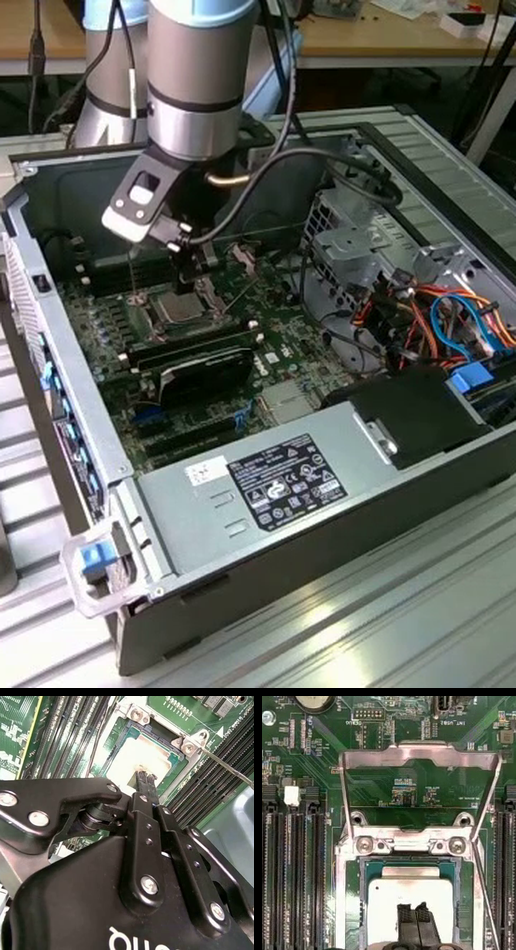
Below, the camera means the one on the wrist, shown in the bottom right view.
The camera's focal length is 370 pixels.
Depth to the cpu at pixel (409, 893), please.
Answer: 18.3 cm.
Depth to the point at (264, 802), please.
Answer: 17.7 cm.
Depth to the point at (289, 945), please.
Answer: 19.1 cm.
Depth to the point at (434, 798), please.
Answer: 19.0 cm.
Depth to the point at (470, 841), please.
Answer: 18.5 cm.
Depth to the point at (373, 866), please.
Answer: 18.5 cm.
